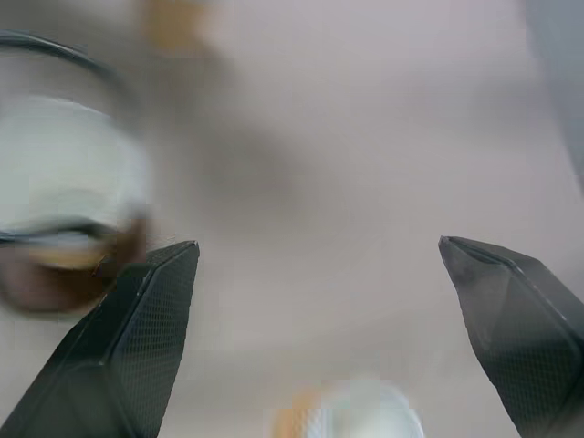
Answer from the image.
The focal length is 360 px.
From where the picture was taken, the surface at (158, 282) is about 72 millimetres away.
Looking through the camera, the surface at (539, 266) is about 73 millimetres away.
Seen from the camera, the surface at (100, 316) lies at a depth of 63 millimetres.
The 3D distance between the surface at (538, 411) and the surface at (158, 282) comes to 75 millimetres.
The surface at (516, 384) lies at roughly 71 millimetres from the camera.
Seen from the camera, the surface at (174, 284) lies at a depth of 83 millimetres.
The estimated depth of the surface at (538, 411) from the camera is 66 millimetres.
